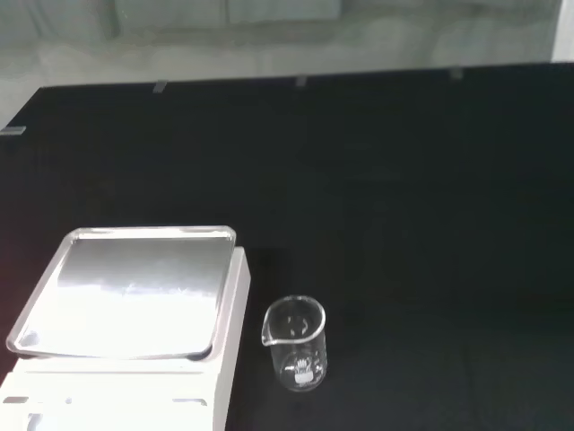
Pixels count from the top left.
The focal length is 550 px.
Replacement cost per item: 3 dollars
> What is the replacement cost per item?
3 dollars
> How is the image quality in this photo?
It is a little soft, with bright glare on the metal.
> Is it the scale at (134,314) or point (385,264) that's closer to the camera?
scale at (134,314)
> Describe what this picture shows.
A clear glass beaker stands beside a white scale with a shiny metal pan on a black surface.
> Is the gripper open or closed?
No gripper is visible, so it can't be determined.
